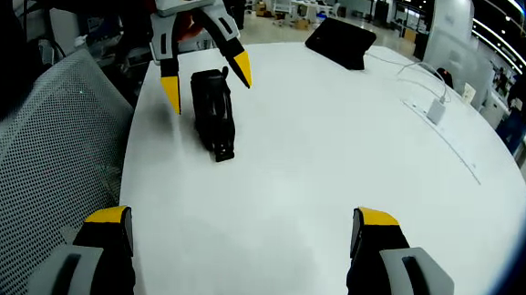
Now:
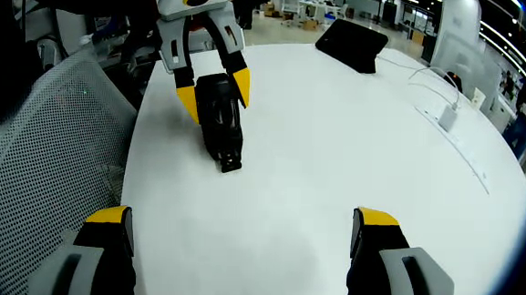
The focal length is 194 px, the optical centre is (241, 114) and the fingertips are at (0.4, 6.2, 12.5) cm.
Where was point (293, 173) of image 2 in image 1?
[284, 165]
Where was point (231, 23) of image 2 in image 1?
[224, 15]
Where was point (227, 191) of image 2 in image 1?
[221, 185]
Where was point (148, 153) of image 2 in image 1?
[145, 148]
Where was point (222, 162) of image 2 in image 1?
[216, 152]
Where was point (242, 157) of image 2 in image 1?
[235, 148]
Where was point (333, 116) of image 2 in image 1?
[322, 111]
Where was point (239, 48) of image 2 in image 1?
[235, 35]
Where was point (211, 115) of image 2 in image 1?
[205, 106]
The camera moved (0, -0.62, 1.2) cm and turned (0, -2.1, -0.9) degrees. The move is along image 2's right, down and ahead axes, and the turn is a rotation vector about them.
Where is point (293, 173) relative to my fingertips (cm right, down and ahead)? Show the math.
Same point in image 1: (284, 165)
Lens distortion: small
With the camera's turn undone = (284, 165) rotated by (0, 2.1, 0.9) degrees = (291, 166)
Parallax in y = 166 - 173 = -7 px, too small to triangulate
Depth by eye ≈ 20.8 cm
Right of the camera ≈ 5.8 cm
Down from the camera ≈ 6.7 cm
Offset = (right, down, depth) - fingertips = (5.8, 6.7, 20.8) - (0.4, 6.2, 12.5) = (5.4, 0.5, 8.3) cm
Would the fingertips close on that exact spot? no
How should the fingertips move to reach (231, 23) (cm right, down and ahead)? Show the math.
Same point in image 1: (224, 15)
Lens distortion: small
With the camera's turn undone = (224, 15) rotated by (0, 2.1, 0.9) degrees = (233, 15)
Parallax in y = 15 - 23 = -8 px, too small to triangulate
Depth by eye ≈ 20.5 cm
Right of the camera ≈ -1.2 cm
Down from the camera ≈ -10.5 cm
Offset = (right, down, depth) - fingertips = (-1.2, -10.5, 20.5) - (0.4, 6.2, 12.5) = (-1.6, -16.7, 8.0) cm
Would the fingertips close on that exact spot? no
